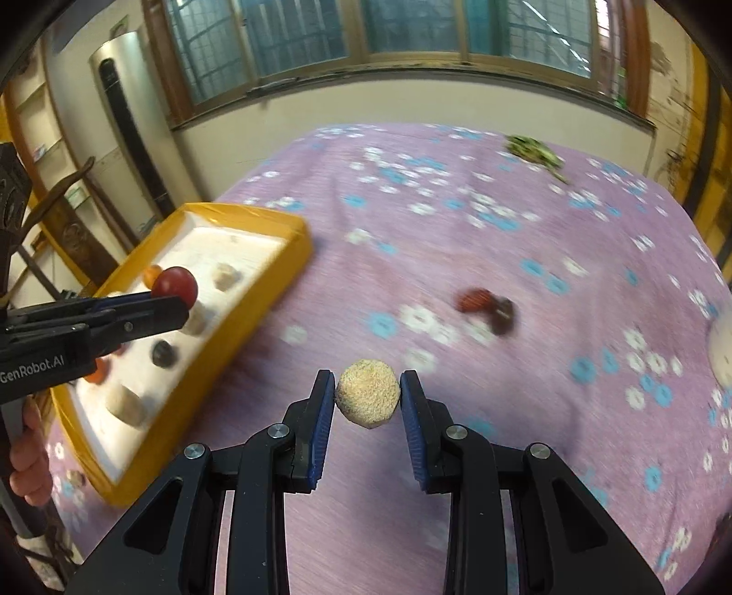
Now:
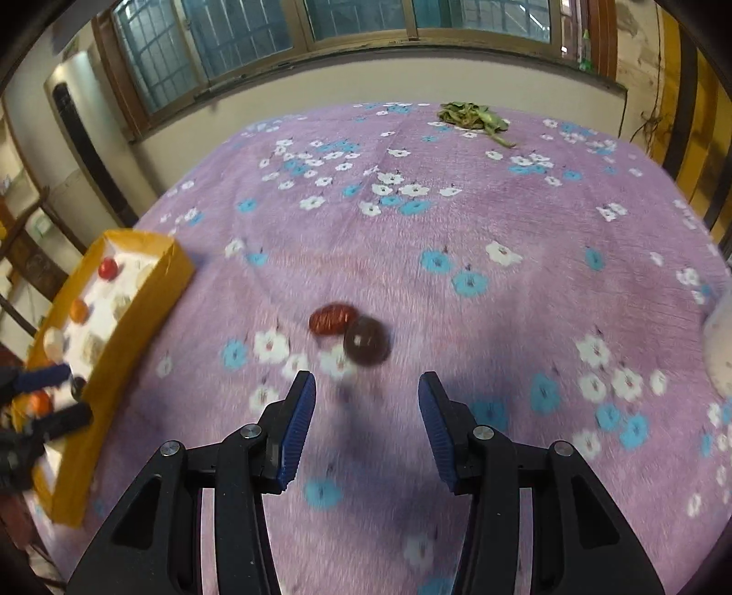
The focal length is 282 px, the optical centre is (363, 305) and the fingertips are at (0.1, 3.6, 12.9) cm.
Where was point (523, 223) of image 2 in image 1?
[583, 246]
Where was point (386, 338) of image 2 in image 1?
[514, 316]
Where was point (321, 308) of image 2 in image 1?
[464, 290]
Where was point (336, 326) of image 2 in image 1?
[482, 304]
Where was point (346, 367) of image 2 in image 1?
[489, 336]
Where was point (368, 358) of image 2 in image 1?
[502, 331]
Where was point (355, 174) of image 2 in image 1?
[451, 190]
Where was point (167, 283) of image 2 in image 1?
[296, 258]
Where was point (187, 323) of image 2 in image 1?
[317, 297]
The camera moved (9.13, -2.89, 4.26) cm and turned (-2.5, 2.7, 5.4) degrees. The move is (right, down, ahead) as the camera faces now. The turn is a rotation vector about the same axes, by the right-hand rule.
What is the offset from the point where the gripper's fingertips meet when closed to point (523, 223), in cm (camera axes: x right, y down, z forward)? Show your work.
In image 1: (583, 246)
Lens distortion: too large to triangulate
Depth by eye ≈ 19.9 cm
Right of the camera ≈ 13.2 cm
Down from the camera ≈ -6.8 cm
From the fingertips = (right, down, depth) − fingertips = (13.2, -6.8, 19.9) − (0.1, 3.6, 12.9) = (13.1, -10.4, 7.0) cm
Between the fingers? no
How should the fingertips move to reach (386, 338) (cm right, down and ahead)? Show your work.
In image 1: (514, 316)
Lens distortion: too large to triangulate
Depth by eye ≈ 14.8 cm
Right of the camera = (x − centre x) × depth / focal length = (386 − 363) × 14.8 / 282 = 1.2 cm
Down from the camera = (y − centre y) × depth / focal length = (338 − 305) × 14.8 / 282 = 1.7 cm
From the fingertips = (right, down, depth) − fingertips = (1.2, 1.7, 14.8) − (0.1, 3.6, 12.9) = (1.1, -1.9, 1.9) cm
Between the fingers? no
